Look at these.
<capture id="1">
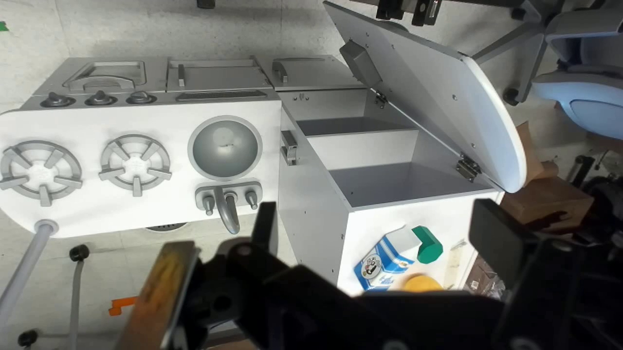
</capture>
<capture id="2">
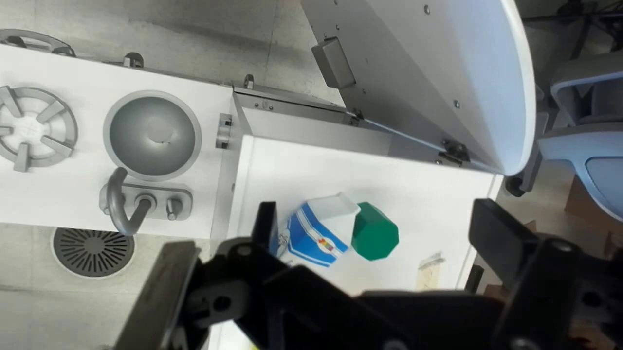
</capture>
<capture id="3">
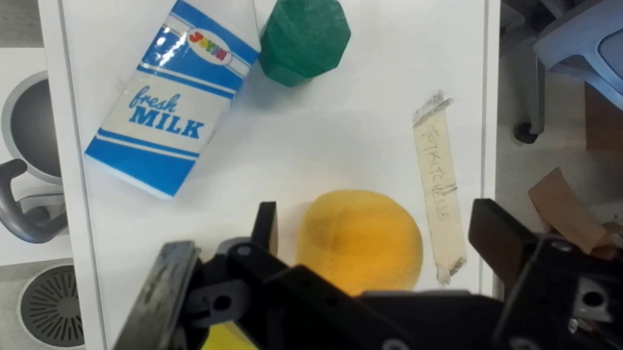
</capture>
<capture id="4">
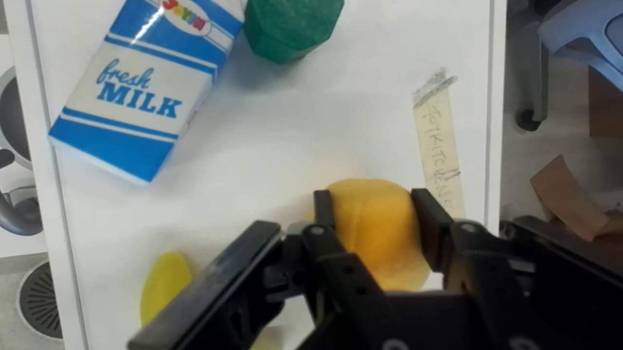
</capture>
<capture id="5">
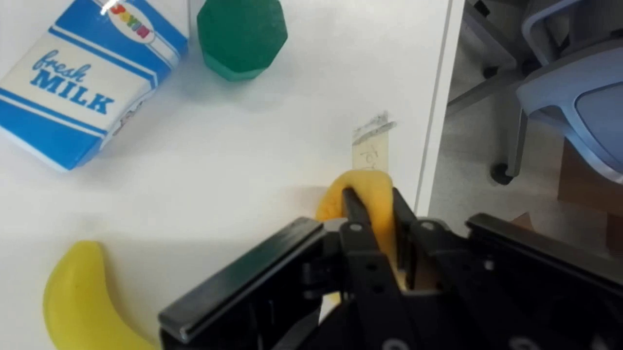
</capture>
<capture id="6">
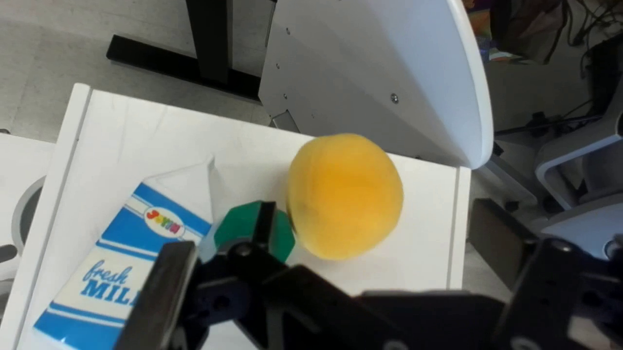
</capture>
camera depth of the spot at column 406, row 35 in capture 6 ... 0.257 metres
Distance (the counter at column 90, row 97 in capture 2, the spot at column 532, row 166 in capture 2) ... 1.415 metres
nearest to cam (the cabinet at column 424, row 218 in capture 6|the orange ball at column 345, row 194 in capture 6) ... the orange ball
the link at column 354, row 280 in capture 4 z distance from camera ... 0.094 metres
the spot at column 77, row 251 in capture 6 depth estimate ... 0.199 metres
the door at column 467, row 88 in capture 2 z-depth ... 0.348 metres
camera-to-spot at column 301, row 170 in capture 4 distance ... 0.207 metres
